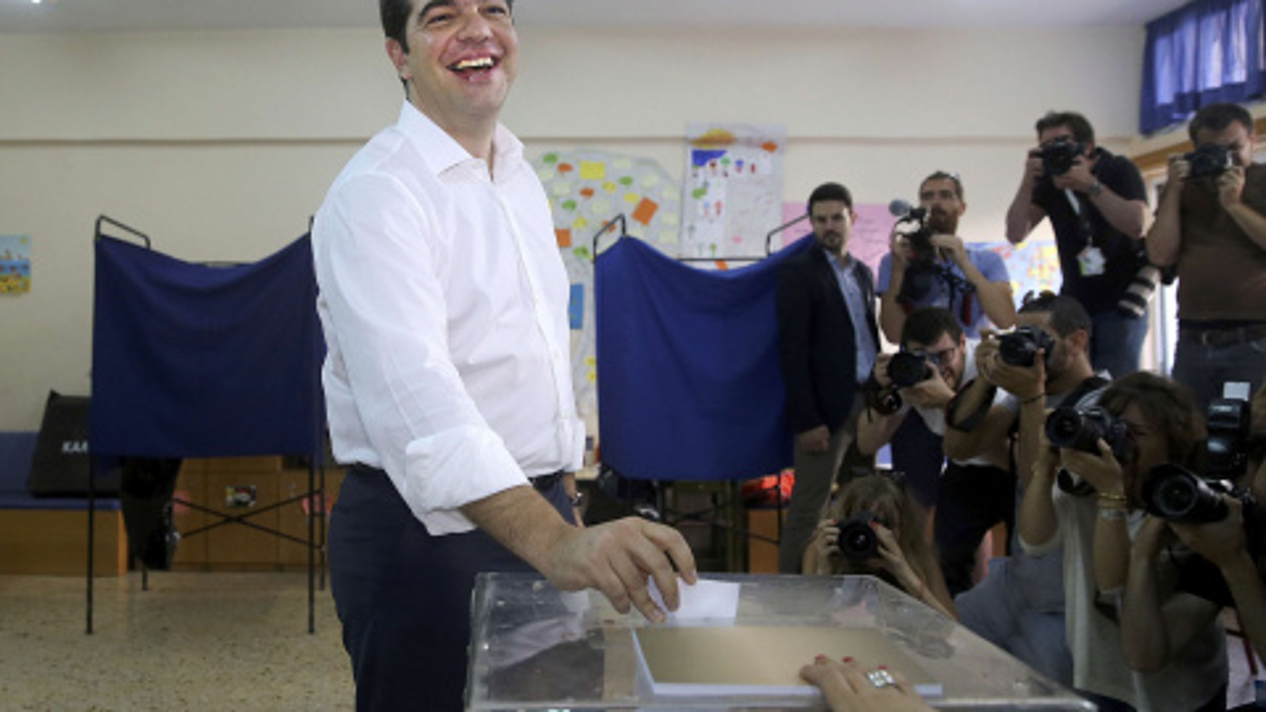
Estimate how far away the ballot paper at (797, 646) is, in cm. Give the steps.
Edge pixels: (638, 660), (916, 662)
Real span ~ 18.7 cm
Span in the image = sqrt((916 - 638)**2 + (662 - 660)**2) = 278 px
Focal length ~ 1100 px
Distance = focal length * real span / span in the image = 1100 * 18.7 / 278 = 74.0 cm
